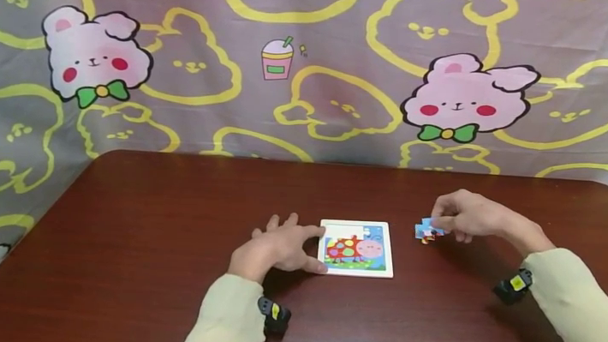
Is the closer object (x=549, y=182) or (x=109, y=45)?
(x=109, y=45)

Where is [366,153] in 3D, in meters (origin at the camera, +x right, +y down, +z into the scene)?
(0.124, -0.040, 0.789)

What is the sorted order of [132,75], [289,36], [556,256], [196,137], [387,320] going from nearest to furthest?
[556,256], [387,320], [289,36], [132,75], [196,137]

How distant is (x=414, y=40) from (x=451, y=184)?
1.079 feet

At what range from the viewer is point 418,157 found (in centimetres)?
76.2

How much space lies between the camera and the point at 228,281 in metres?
0.45

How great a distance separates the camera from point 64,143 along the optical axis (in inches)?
27.22

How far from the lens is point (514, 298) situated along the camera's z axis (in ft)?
1.65

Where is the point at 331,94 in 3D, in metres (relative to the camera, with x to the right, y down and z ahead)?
(0.049, -0.149, 0.702)

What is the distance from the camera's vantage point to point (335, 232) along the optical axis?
649 millimetres

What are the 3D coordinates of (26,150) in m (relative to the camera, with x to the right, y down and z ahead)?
(-0.411, -0.035, 0.607)

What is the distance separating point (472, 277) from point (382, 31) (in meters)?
0.41

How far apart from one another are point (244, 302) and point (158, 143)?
0.48 m

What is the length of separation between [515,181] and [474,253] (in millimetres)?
245

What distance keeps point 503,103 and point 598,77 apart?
130 millimetres

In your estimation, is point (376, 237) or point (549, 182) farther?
point (549, 182)

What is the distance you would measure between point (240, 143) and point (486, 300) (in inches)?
20.18

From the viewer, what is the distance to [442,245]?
2.063ft

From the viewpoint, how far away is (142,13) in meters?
0.62

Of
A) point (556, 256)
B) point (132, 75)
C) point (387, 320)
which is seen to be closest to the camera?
point (556, 256)

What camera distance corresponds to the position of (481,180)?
2.527ft

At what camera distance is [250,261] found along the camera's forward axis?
0.48 m

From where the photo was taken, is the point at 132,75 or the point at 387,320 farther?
the point at 132,75
